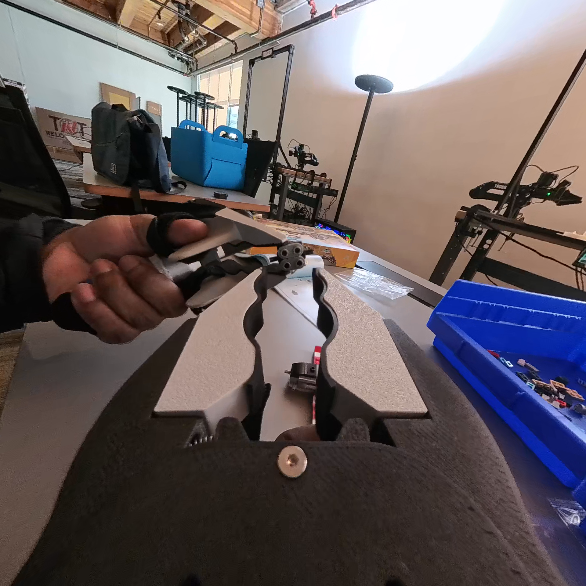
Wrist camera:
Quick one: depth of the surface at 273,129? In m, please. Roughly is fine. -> 4.28 m
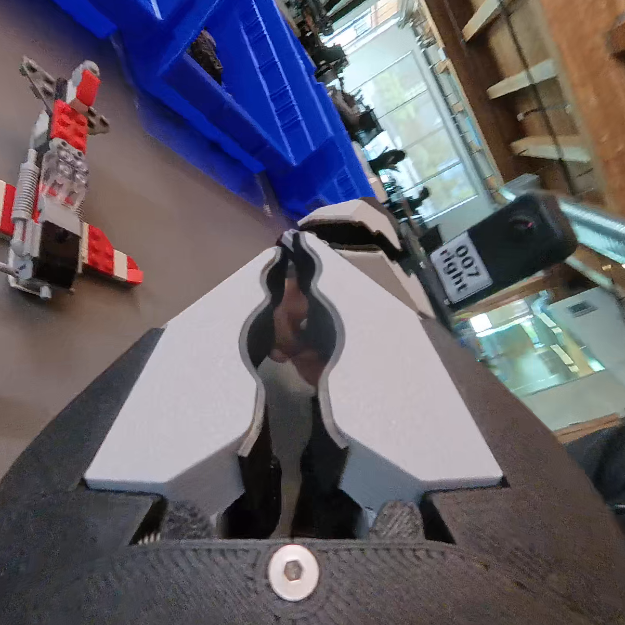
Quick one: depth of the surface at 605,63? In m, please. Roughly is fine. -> 4.07 m
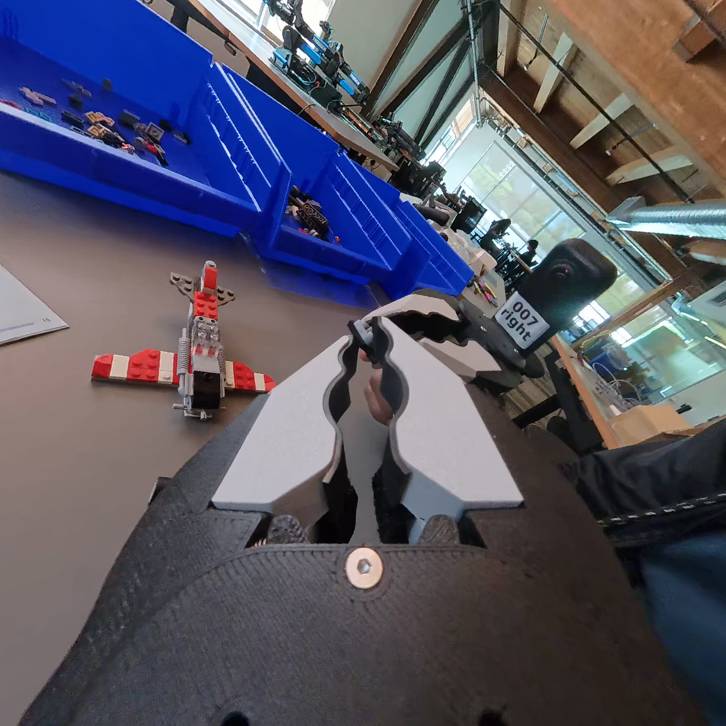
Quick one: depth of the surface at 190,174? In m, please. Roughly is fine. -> 0.39 m
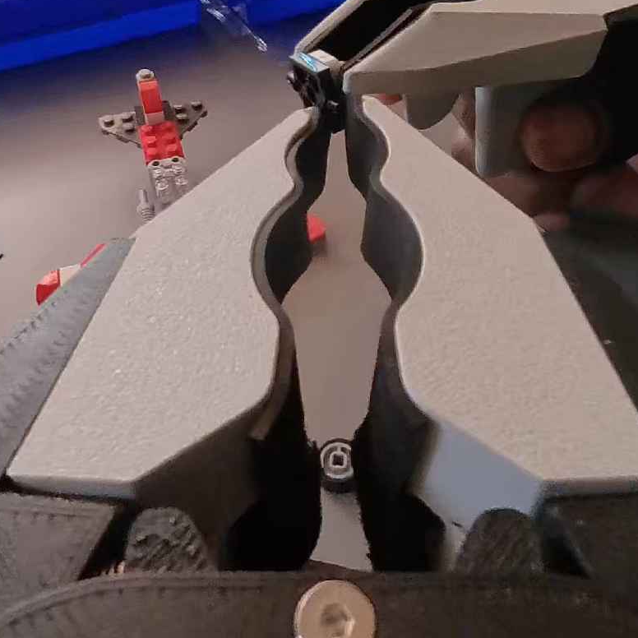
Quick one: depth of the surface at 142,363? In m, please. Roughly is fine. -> 0.08 m
